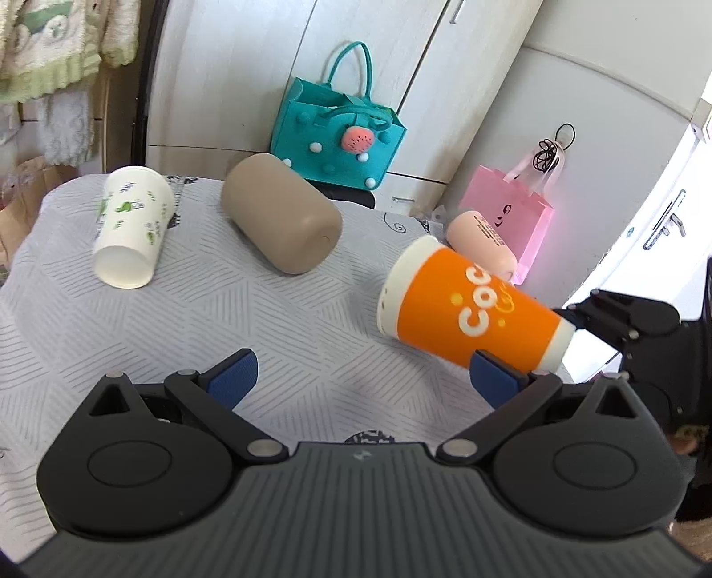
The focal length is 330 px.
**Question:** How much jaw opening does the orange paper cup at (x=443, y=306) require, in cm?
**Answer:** ~6.8 centimeters.

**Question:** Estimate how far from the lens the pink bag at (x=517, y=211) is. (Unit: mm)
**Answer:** ~866 millimeters.

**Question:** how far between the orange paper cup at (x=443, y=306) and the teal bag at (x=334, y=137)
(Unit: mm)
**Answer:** ~598 millimeters.

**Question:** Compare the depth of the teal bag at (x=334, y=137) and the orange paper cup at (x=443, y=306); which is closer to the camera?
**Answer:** The orange paper cup.

